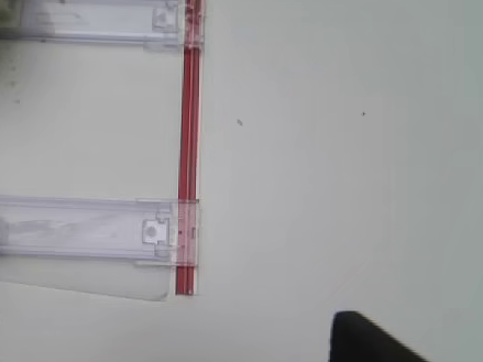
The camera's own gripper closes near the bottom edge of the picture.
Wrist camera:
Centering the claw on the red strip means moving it 1.8 centimeters right and 2.5 centimeters up.
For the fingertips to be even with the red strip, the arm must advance 23.6 centimeters.
